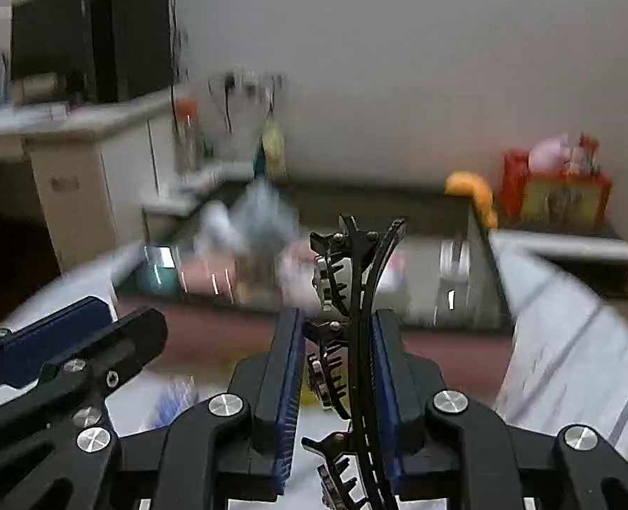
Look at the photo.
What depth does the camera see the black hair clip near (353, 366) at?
10.9 centimetres
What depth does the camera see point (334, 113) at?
135.6 centimetres
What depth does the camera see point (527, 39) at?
109.9 centimetres
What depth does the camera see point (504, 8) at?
107.1 centimetres
